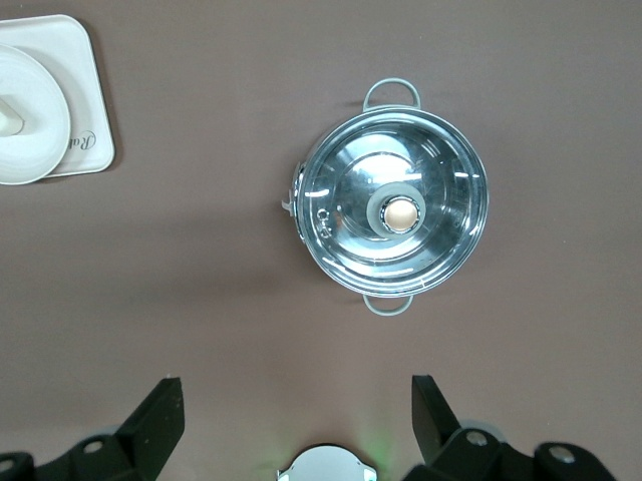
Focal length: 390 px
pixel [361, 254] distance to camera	57.7 cm
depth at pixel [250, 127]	59.3 cm
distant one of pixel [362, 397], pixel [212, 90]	pixel [362, 397]
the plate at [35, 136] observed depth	58.9 cm
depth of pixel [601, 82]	58.1 cm
